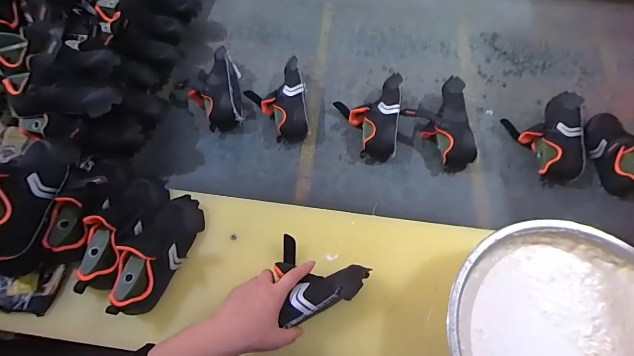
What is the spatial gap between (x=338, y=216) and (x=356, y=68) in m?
0.40

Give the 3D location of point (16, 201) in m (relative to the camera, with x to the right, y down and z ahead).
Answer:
(-0.416, 0.032, 0.474)

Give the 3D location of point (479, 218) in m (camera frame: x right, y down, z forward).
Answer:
(0.306, 0.076, 0.645)

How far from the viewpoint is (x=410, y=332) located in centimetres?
52.4

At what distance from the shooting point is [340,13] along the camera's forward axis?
910mm

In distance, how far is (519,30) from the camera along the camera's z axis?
2.876 ft

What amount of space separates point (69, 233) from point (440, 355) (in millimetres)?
596

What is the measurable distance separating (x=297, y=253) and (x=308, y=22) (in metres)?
0.62

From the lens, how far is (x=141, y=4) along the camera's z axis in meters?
0.69

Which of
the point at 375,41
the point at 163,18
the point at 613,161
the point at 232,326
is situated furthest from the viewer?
the point at 375,41

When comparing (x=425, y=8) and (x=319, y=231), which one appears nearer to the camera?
(x=319, y=231)

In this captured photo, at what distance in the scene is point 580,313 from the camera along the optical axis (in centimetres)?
48.5

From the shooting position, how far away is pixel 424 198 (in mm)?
679

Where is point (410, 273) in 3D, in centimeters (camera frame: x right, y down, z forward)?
(15.4, 15.7, 56.2)

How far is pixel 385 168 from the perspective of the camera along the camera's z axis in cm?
71.3

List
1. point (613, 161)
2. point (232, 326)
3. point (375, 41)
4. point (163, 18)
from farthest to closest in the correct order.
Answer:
point (375, 41) > point (163, 18) > point (613, 161) > point (232, 326)

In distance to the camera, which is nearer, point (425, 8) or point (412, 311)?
point (412, 311)

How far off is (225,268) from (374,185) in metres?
0.33

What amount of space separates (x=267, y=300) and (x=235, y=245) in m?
0.15

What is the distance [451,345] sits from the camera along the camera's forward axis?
43.8 centimetres

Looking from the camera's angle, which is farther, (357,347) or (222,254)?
(222,254)

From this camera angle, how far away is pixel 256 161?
71.7cm

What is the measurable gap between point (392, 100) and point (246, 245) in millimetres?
406
